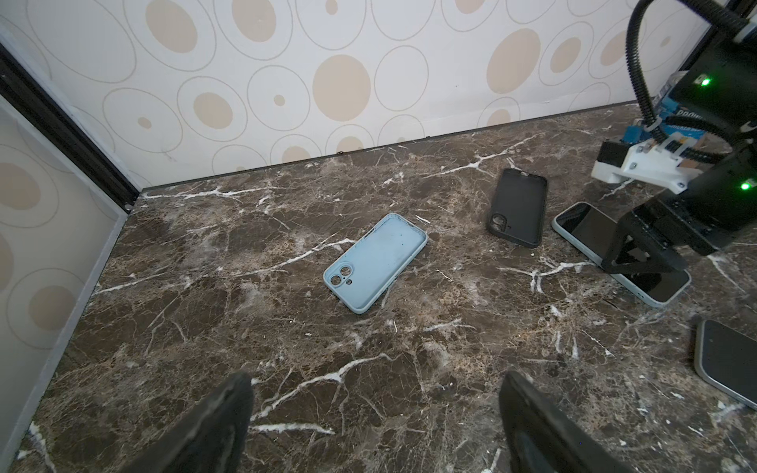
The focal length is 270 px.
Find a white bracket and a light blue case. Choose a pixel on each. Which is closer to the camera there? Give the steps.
White bracket: pixel (650, 163), depth ≈ 29.1 cm
Light blue case: pixel (358, 276), depth ≈ 35.2 cm
Comparison: 29.1 < 35.2
Closer: white bracket
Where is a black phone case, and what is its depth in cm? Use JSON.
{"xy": [516, 214], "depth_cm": 40.3}
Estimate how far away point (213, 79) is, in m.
0.418
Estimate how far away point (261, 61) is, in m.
0.418
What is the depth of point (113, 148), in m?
0.453
